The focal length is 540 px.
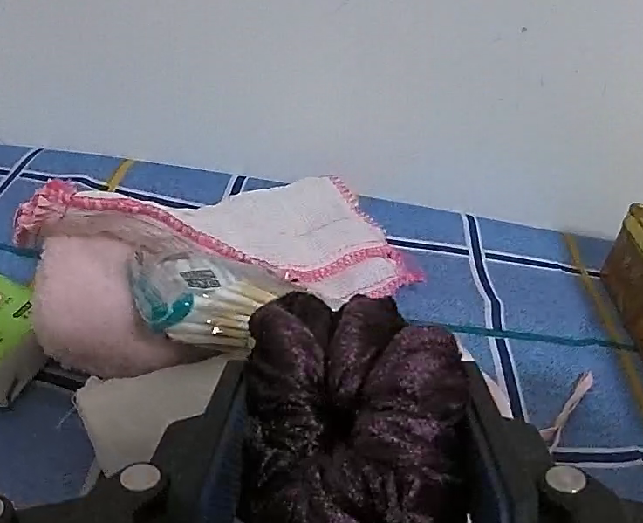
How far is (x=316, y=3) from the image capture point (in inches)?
11.84

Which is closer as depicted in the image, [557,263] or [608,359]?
[608,359]

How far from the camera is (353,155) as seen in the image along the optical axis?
353 mm

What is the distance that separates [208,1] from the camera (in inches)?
11.91

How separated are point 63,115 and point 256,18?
0.524 ft

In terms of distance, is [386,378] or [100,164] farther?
[100,164]

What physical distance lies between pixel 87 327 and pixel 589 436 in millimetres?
216

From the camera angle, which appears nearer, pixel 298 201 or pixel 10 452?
pixel 10 452

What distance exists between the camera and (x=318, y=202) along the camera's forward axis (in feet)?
1.04

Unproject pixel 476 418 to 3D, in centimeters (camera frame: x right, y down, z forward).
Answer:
(2.9, 3.0, 9.6)

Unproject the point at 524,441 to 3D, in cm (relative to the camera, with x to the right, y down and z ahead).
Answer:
(3.6, 3.3, 8.9)

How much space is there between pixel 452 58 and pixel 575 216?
0.15 metres

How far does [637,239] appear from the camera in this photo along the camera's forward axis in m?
0.28

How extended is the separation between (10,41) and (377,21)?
26.2 centimetres

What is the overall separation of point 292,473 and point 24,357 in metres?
0.14

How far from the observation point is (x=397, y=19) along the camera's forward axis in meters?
0.30

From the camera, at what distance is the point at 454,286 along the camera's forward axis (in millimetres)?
297

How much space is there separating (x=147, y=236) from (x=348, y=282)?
0.367 feet

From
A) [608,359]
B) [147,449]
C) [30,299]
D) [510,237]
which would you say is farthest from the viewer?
[510,237]

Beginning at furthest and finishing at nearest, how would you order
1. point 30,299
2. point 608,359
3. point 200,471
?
point 608,359, point 30,299, point 200,471

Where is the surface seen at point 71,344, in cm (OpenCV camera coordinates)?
(-9.2, 3.1, 18.2)

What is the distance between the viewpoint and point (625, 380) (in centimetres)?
24.5

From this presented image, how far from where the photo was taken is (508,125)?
0.33m
